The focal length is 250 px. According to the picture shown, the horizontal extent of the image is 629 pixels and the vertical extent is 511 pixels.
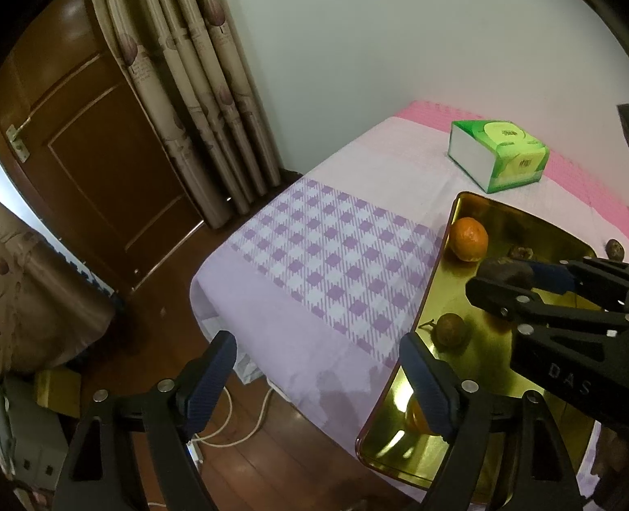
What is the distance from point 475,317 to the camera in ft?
0.583

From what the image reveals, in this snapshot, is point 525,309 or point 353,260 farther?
point 353,260

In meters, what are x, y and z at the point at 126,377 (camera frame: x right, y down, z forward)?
(-0.790, 0.499, 0.732)

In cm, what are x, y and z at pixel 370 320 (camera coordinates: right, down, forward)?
(4.7, 5.4, 20.0)

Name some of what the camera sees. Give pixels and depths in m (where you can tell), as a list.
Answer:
- green tissue box [499,154]: 0.215 m
- purple checked cloth [336,252]: 0.250 m
- small brown-green fruit [450,331]: 0.159 m
- wooden door [92,154]
- gold metal tray [442,276]
- cable [252,433]

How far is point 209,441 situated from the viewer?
557 millimetres

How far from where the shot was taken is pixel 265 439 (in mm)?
553

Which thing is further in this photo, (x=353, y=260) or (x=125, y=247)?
(x=125, y=247)

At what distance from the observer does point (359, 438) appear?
0.355ft

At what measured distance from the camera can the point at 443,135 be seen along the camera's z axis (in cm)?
35.8

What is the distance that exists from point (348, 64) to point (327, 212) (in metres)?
0.531

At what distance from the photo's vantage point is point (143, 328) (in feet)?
2.819

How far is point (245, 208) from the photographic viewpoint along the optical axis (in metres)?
1.106

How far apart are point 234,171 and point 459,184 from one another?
0.913 meters

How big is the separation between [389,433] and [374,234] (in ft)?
0.612

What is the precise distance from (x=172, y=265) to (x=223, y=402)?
2.281 ft

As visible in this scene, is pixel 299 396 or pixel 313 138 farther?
pixel 313 138

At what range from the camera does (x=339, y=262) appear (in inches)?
9.51
